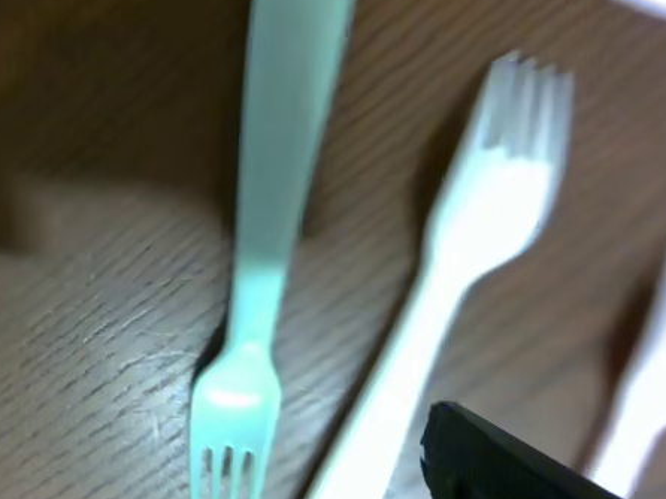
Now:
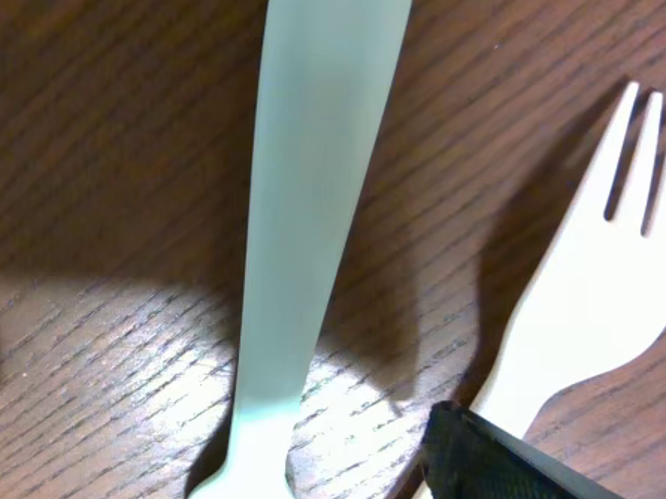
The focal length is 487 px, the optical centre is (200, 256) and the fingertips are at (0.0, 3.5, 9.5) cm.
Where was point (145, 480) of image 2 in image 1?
[161, 373]
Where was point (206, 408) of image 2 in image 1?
[209, 310]
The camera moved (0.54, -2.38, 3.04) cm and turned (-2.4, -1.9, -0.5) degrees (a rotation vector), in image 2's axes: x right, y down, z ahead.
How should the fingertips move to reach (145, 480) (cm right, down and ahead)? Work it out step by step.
In image 1: (161, 373)
Lens distortion: small
Without the rotation = (161, 373) rotated by (2.4, 1.9, 0.5) degrees = (177, 351)
Disparity in y = 351 - 480 = -129 px
Pixels from centre = 351 - 256 = 95 px
Depth = (focal length · move down - pixels from centre · move ahead) / disparity = (487 · (-2.38) - 95 · 3.04) / (-129) = (-1159.06 - 288.8) / (-129) = -1447.86 / (-129) = 11.2 cm
Right of the camera = (x - centre x) · depth / focal length = (145 - 200) · 11.2 / 487 = -1.3 cm
Down from the camera = (y - centre y) · depth / focal length = (480 - 256) · 11.2 / 487 = 5.2 cm
Offset = (right, down, depth) - fingertips = (-1.3, 5.2, 11.2) - (0.0, 3.5, 9.5) = (-1.3, 1.7, 1.7) cm
Between the fingers? no
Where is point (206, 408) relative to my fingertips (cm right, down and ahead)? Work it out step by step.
In image 1: (209, 310)
Lens distortion: small
Without the rotation = (209, 310) rotated by (2.4, 1.9, 0.5) degrees = (225, 290)
Disparity in y = 290 - 408 = -118 px
Pixels from centre = 290 - 256 = 34 px
Depth = (focal length · move down - pixels from centre · move ahead) / disparity = (487 · (-2.38) - 34 · 3.04) / (-118) = (-1159.06 - 103.36) / (-118) = -1262.42 / (-118) = 10.7 cm
Right of the camera = (x - centre x) · depth / focal length = (206 - 200) · 10.7 / 487 = 0.1 cm
Down from the camera = (y - centre y) · depth / focal length = (408 - 256) · 10.7 / 487 = 3.3 cm
Offset = (right, down, depth) - fingertips = (0.1, 3.3, 10.7) - (0.0, 3.5, 9.5) = (0.1, -0.2, 1.2) cm
Between the fingers? maybe
